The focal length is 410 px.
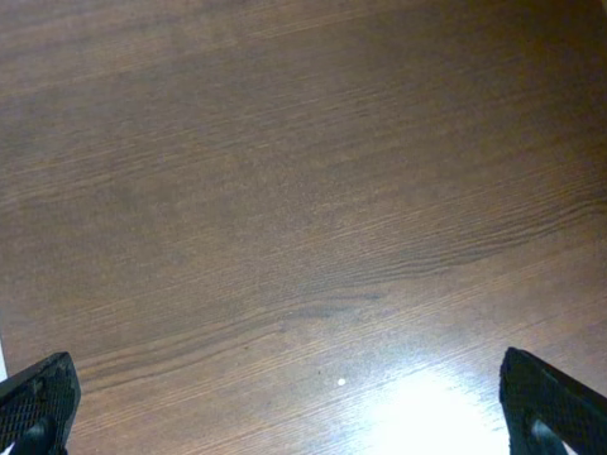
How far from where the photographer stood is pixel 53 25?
14.33 inches

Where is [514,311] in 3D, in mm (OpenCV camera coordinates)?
(206, 83, 417)

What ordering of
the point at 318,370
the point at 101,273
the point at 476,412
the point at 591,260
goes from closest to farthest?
the point at 101,273 < the point at 318,370 < the point at 476,412 < the point at 591,260

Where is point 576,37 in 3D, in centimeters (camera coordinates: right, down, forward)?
(31.0, -21.7, 48.7)

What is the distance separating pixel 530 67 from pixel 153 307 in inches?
18.41

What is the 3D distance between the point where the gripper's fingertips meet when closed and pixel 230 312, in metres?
0.274

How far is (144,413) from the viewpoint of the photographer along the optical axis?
333 mm

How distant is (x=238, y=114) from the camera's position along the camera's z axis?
0.389 m

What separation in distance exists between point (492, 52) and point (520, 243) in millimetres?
210

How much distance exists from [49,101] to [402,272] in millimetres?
362

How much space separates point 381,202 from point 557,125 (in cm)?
22.5

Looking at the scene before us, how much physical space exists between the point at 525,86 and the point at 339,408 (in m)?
0.390

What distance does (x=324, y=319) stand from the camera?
0.376m

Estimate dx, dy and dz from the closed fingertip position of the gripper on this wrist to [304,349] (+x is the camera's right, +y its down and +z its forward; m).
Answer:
(0.007, 0.075, 0.274)

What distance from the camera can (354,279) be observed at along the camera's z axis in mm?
387

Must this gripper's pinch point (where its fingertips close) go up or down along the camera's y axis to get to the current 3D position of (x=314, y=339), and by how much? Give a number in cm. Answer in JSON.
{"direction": "down", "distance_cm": 6.6}

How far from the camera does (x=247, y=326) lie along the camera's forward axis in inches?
14.20

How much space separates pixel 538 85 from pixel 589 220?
156 millimetres

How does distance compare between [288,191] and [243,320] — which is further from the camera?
[288,191]

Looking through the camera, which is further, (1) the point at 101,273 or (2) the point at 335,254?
(2) the point at 335,254

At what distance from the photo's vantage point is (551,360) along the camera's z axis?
418 mm

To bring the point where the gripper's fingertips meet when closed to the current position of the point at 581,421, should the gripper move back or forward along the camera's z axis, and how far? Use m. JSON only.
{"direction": "back", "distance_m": 0.025}

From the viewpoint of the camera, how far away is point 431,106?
0.433 metres

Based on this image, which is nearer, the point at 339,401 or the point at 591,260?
the point at 339,401

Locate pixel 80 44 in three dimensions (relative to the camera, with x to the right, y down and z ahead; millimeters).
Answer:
(-209, -171, 367)

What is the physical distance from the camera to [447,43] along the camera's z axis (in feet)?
1.476

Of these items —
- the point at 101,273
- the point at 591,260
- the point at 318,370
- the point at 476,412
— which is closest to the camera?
the point at 101,273
